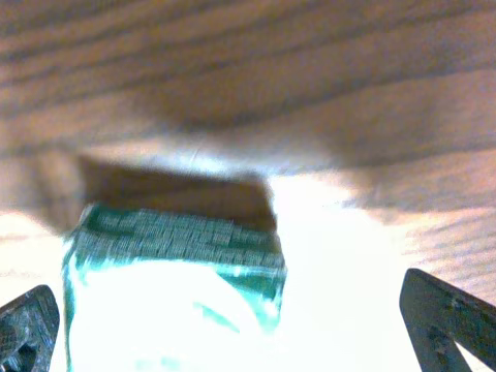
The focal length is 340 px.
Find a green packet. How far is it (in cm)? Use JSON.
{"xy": [174, 277], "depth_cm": 8.6}
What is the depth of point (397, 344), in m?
0.134
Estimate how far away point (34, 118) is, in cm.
9.8
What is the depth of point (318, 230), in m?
0.114
